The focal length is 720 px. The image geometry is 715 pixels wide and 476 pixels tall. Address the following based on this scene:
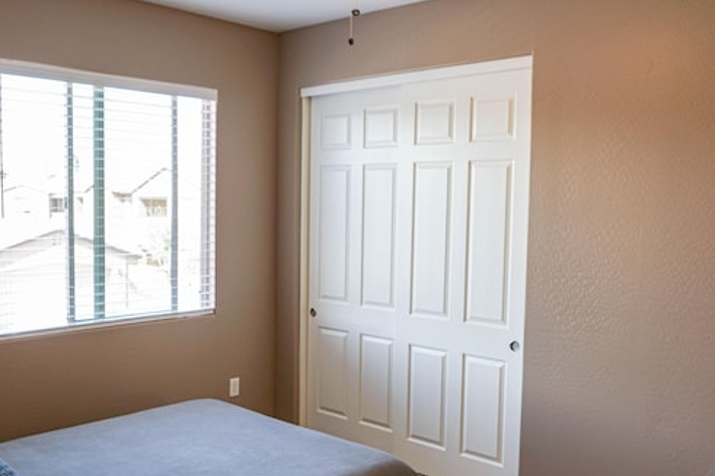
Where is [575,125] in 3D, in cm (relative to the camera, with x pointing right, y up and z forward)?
(100, 51, 332)

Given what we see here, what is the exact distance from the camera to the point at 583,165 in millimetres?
3301

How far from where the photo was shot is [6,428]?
3438 mm

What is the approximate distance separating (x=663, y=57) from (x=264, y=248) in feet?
8.56

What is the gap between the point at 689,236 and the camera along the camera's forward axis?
299 cm

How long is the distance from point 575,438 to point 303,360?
1888 millimetres

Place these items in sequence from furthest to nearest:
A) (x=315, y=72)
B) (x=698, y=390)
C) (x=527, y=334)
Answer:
(x=315, y=72) → (x=527, y=334) → (x=698, y=390)

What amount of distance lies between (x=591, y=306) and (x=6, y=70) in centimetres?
294

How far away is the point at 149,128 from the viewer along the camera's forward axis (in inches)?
158

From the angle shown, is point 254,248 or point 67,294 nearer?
point 67,294

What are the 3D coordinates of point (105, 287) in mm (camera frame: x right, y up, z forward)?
(-1359, -268, 3856)

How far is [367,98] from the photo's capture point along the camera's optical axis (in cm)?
425

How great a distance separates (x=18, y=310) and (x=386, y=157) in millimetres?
2110

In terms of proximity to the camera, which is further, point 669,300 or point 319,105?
point 319,105

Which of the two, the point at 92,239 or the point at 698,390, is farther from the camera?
the point at 92,239

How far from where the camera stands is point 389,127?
13.6ft

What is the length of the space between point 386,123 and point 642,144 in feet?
4.96

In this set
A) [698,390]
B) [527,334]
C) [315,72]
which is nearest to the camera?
[698,390]

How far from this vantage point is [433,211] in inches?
155

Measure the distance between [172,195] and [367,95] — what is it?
1280 millimetres

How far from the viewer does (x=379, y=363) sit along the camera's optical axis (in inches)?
167

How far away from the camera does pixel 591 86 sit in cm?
327

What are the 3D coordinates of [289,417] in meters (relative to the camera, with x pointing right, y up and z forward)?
(-0.45, -1.18, 4.68)
